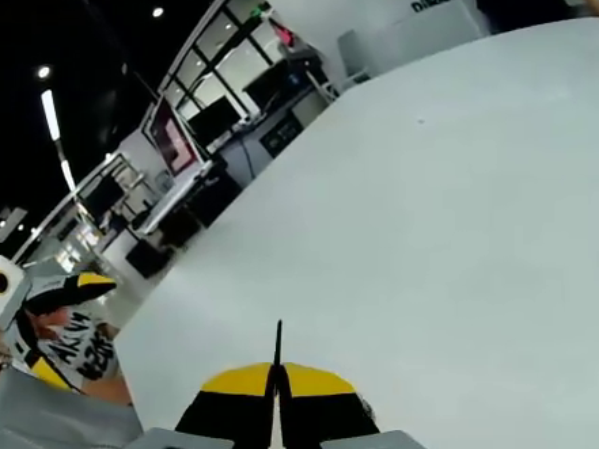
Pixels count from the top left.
Distance of pixel (347, 315) from the lens?
a. 234 mm b. 438 mm c. 819 mm d. 125 mm
=> a
Let me know the depth of pixel (395, 228).
a. 103 mm b. 282 mm c. 468 mm d. 170 mm
=> b
What's the camera depth reading for pixel (281, 15)?
a. 2016 mm b. 997 mm
=> a
Am I right that pixel (326, 319) is closer to the camera than pixel (334, 349), or not?
a. No b. Yes
=> a
How much distance separates the camera from pixel (125, 263)?
a. 5141 mm b. 3161 mm c. 1944 mm d. 8361 mm
=> b
